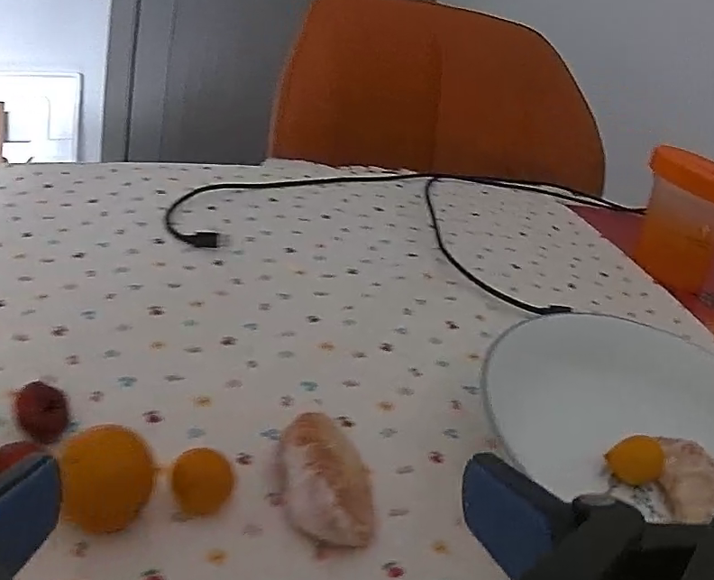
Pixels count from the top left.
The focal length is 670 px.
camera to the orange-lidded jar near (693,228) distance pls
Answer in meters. 0.530 meters
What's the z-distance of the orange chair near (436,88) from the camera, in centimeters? 85.9 centimeters
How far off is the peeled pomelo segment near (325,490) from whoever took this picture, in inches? 9.6 inches
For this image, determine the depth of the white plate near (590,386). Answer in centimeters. 34.9 centimeters
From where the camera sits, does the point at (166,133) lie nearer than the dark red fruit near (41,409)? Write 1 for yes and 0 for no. 0
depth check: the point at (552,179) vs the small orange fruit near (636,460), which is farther The point at (552,179)
